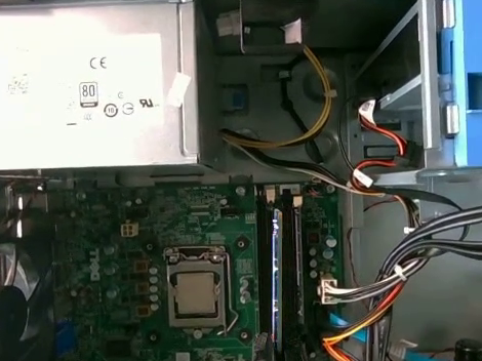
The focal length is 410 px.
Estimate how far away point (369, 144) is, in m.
0.335
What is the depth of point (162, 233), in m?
0.334
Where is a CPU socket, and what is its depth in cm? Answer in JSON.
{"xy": [198, 269], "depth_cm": 33.0}
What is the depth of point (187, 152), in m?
0.191
